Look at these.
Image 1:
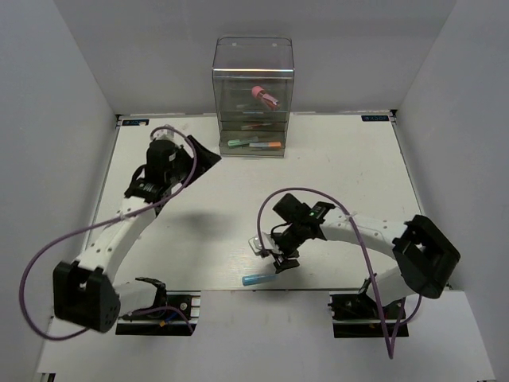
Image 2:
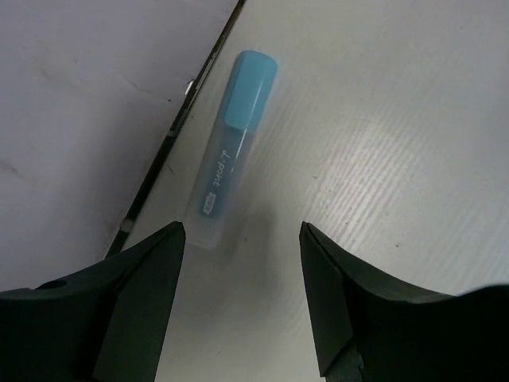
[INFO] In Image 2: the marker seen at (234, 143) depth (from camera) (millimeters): 180
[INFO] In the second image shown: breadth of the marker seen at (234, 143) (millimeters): 25
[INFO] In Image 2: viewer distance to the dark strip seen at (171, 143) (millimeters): 190
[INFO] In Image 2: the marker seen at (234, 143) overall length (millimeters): 120
